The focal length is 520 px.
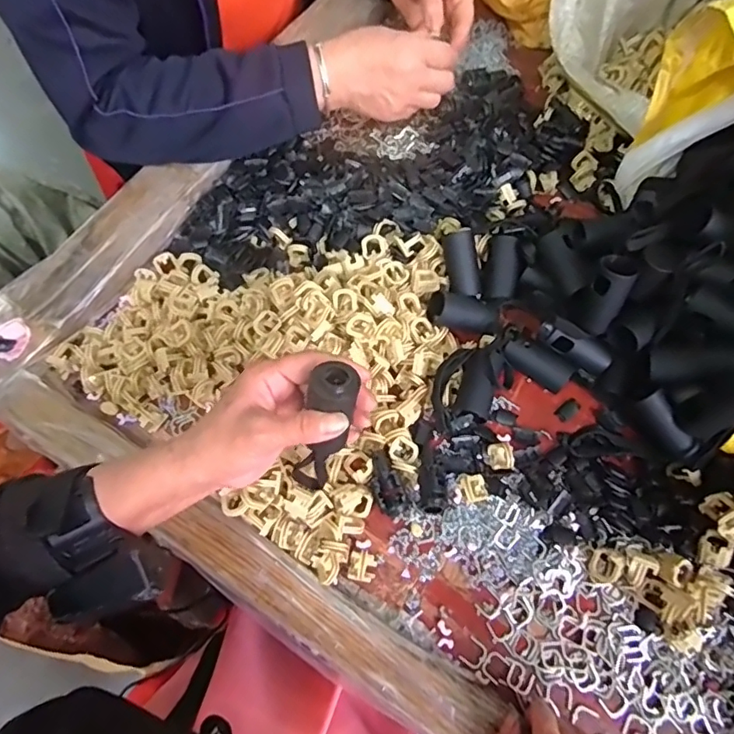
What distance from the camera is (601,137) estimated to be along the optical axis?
1.877 feet

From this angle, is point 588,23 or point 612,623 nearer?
point 612,623

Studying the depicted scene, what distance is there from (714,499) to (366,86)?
0.473 m

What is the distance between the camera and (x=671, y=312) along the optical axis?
1.386ft

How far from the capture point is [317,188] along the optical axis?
52.4cm

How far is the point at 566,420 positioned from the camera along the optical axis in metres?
0.470

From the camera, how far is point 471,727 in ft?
1.204

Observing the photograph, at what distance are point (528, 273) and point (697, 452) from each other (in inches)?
8.05

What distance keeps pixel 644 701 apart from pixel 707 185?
0.404 m

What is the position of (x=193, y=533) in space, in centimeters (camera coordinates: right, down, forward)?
(-13.8, 13.2, 41.6)

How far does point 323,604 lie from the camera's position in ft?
1.315

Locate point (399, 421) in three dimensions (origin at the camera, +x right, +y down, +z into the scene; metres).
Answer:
(0.028, 0.046, 0.451)

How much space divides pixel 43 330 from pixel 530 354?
44.2cm

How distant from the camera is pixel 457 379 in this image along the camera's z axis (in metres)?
0.467

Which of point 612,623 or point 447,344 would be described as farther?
point 447,344

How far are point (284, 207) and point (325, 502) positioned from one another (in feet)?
0.945

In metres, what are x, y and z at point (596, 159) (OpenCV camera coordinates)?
(0.244, -0.220, 0.556)

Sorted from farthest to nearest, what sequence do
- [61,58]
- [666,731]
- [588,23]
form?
[588,23] → [61,58] → [666,731]

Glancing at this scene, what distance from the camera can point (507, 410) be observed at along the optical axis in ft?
1.553

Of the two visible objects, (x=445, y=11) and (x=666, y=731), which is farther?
(x=445, y=11)

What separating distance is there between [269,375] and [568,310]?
277mm

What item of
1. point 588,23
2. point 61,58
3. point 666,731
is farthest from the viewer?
point 588,23

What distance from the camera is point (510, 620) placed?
0.405 metres
